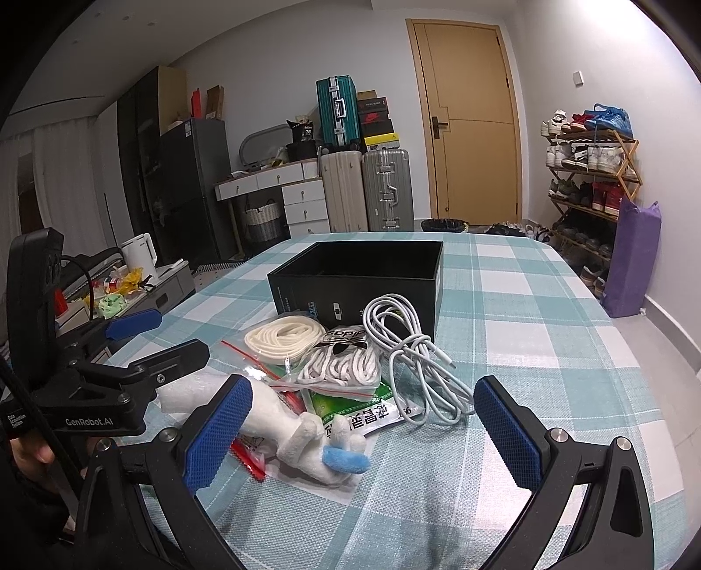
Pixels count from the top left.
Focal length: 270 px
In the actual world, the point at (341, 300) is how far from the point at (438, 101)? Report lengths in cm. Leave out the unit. 249.0
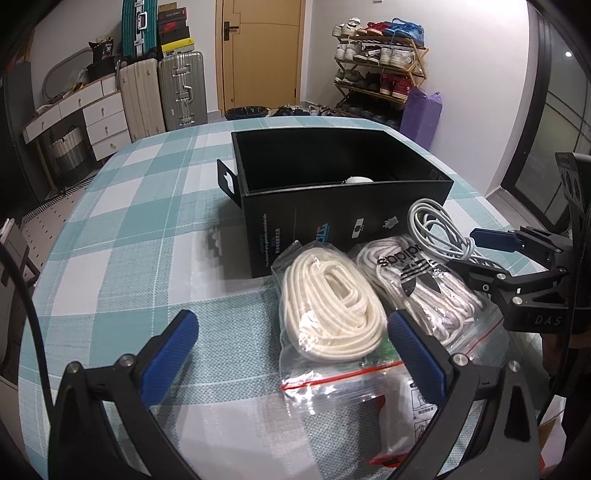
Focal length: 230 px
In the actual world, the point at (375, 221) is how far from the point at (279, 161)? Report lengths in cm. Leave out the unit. 12.4
